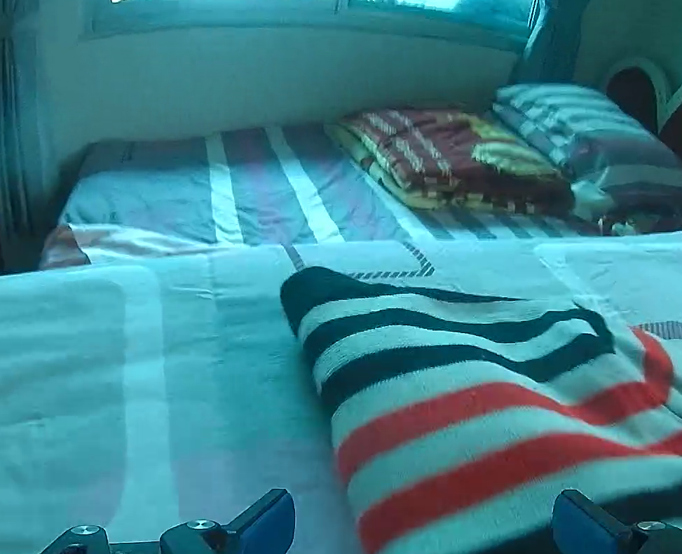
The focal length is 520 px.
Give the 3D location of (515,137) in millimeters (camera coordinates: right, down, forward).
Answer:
(550, -476, 1610)

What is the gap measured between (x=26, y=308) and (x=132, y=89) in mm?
1468

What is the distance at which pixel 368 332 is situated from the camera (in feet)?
0.836

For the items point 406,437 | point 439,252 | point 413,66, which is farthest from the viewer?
point 413,66

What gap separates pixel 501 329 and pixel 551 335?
1.13 inches

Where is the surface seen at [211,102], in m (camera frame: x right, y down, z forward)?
(-0.446, -0.594, 1.662)

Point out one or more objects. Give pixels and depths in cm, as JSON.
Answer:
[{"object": "striped pillow", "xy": [594, 142], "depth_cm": 136.4}, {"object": "folded red patterned blanket", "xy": [461, 158], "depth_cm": 128.8}, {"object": "small striped garment", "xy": [495, 407], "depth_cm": 20.6}, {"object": "bed sheet", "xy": [74, 366], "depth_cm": 27.1}]

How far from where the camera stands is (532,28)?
186.3cm

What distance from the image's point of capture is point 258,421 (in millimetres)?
255

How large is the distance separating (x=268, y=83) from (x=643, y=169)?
1.226 m

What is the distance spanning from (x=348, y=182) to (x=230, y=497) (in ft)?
3.998

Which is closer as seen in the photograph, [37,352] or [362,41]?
[37,352]

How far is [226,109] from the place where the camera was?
1.690m

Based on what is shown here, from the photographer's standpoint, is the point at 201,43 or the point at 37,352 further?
the point at 201,43

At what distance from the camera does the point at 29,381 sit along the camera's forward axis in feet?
0.840

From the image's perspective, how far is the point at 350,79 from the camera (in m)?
1.777

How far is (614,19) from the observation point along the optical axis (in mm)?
1758

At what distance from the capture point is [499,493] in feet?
0.560
